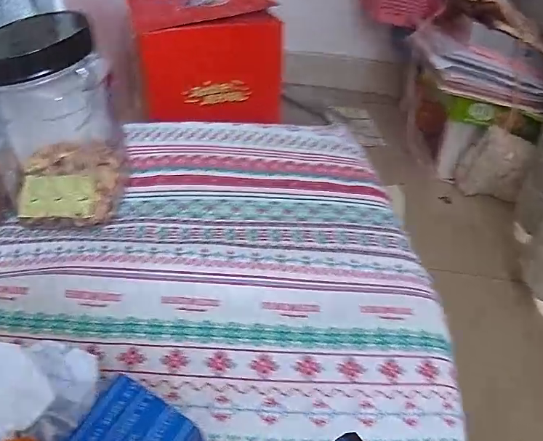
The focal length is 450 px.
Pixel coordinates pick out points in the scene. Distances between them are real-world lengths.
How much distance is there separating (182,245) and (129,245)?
0.041 meters

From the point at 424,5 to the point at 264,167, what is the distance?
2.366 feet

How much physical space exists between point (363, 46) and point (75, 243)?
102.8cm

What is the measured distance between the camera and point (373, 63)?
3.766ft

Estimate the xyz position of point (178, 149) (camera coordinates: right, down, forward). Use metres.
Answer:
(-0.088, -0.071, 0.430)

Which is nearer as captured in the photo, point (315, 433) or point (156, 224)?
point (315, 433)

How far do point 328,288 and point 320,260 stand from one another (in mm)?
24

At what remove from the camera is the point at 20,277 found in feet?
0.988

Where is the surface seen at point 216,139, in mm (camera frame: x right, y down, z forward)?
(-51, -81, 444)

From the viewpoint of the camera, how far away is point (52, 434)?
0.608 feet

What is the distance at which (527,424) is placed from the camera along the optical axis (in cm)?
52.7

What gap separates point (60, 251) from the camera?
321mm

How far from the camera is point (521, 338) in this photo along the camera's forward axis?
0.636m

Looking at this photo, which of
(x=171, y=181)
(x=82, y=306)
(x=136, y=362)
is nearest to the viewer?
(x=136, y=362)

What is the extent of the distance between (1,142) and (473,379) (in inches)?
25.24

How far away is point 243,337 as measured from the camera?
286 mm

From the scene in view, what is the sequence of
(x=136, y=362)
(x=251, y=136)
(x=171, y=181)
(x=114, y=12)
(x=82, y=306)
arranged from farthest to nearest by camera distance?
(x=114, y=12)
(x=251, y=136)
(x=171, y=181)
(x=82, y=306)
(x=136, y=362)

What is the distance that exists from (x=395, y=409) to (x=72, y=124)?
0.935 feet

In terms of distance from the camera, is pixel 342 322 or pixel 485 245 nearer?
pixel 342 322

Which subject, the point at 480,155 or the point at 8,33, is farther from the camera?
the point at 480,155

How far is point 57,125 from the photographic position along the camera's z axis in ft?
0.933

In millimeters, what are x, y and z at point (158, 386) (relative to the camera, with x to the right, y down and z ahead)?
(-67, 100, 253)

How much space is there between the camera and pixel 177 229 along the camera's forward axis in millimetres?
356
